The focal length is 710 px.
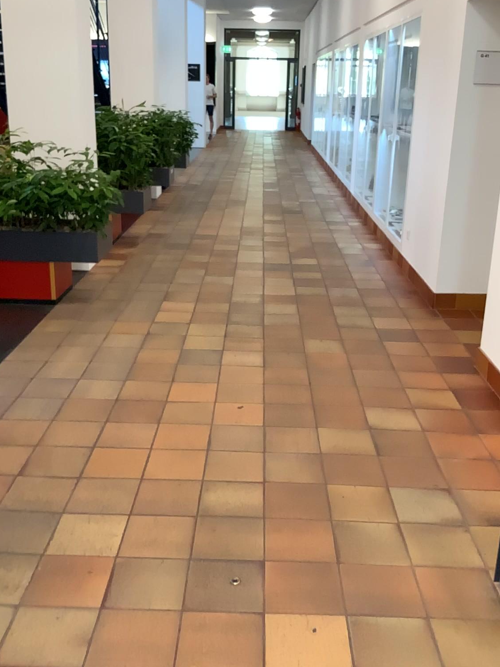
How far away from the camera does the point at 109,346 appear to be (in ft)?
14.4

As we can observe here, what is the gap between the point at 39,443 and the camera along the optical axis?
10.5ft

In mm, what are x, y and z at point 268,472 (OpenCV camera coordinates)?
(78, 586, 3030)

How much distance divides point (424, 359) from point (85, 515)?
2357 millimetres

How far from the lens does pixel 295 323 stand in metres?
4.87

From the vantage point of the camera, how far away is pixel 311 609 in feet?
7.42

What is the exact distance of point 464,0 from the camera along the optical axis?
14.3 feet

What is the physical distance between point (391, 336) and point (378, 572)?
2.41 metres

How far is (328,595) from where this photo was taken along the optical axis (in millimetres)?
2320

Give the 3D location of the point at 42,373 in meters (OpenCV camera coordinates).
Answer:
(-1.15, 0.22, 3.98)

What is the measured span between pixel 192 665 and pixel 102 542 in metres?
0.65

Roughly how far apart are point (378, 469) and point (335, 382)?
930 millimetres

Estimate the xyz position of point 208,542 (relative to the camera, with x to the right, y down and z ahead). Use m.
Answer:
(-0.15, 0.74, 2.57)

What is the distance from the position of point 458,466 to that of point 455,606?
90 centimetres

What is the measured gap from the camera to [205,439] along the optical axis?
130 inches

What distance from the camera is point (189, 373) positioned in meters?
4.03

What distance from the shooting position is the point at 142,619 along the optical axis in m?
2.21
